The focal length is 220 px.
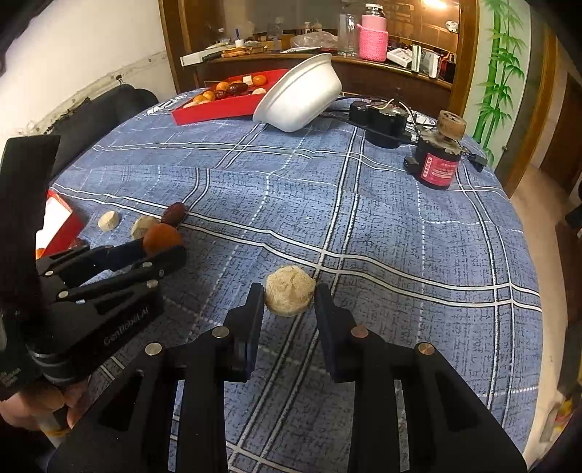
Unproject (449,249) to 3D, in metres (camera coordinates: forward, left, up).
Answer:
(0.160, -0.143, -0.010)

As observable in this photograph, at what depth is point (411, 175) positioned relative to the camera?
0.23 metres

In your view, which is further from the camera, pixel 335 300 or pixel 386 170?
pixel 386 170

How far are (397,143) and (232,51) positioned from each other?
820mm

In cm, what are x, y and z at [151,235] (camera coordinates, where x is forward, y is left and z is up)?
(15.5, 10.9, 0.1)

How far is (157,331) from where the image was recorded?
135 millimetres

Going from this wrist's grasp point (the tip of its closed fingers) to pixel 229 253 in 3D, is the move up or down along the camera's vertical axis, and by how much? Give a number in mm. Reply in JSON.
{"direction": "up", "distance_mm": 24}

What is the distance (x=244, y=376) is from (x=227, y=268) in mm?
113

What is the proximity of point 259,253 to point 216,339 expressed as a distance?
10.7 cm

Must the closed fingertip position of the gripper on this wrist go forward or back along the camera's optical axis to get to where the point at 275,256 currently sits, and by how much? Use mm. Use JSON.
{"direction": "forward", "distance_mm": 43}

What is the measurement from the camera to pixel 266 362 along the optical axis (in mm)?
123

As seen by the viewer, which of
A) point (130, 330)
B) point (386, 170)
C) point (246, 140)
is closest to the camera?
point (130, 330)

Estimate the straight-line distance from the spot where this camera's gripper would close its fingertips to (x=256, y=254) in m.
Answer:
0.06

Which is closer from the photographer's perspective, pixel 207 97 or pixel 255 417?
pixel 255 417

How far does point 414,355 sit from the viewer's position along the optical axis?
0.06 m

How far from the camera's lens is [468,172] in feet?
0.74

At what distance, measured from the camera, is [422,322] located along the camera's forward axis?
0.13m

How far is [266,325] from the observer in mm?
138

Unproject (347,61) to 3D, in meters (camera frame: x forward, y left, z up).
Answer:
(0.466, -0.165, 0.490)

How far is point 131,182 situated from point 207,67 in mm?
899

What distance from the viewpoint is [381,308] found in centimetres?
13.9

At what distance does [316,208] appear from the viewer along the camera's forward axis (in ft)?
0.65

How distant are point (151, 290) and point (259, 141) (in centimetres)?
25.5

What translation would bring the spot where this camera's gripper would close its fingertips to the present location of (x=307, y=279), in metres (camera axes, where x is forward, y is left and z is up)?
(-0.012, -0.009, 0.014)

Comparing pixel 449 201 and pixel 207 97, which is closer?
pixel 449 201

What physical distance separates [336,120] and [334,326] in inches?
13.53

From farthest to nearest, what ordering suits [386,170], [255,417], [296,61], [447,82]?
[296,61] > [447,82] > [386,170] > [255,417]
